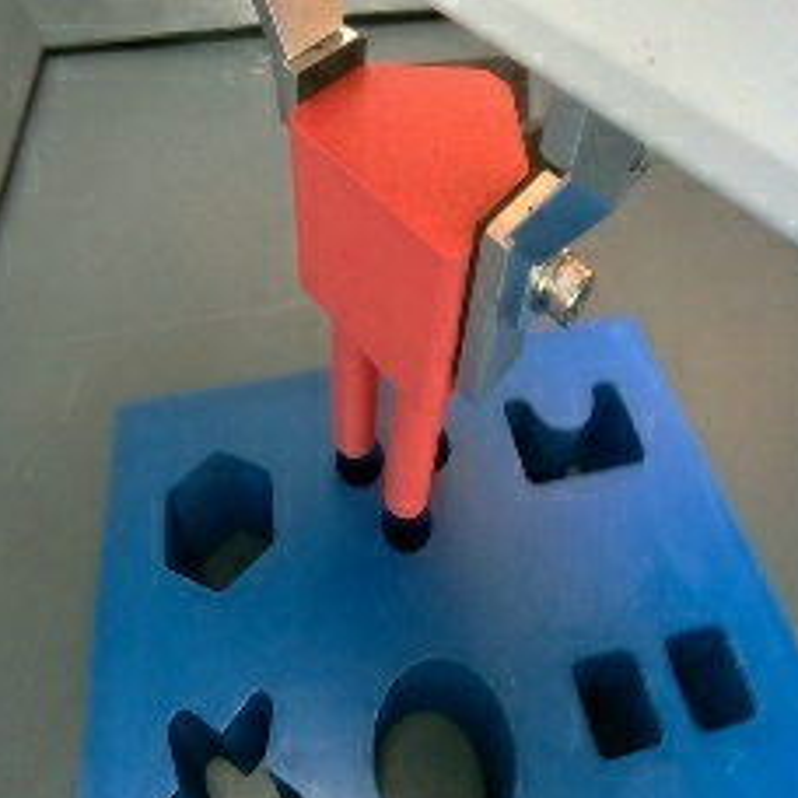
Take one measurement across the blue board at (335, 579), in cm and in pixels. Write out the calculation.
Physical size ≈ 23.0 cm
Opposite edges: (103, 579), (761, 579)
Size in pixels = 761 − 103 = 658 px
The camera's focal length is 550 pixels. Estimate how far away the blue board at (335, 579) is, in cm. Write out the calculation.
Depth = focal length × physical size / size in pixels = 550 × 23.0 / 658 = 19.2 cm
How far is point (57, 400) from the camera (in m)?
0.29
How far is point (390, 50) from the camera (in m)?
0.47
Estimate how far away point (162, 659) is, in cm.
17.7
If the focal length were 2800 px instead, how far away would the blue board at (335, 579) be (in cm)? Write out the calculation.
Depth = focal length × physical size / size in pixels = 2800 × 23.0 / 658 = 97.9 cm
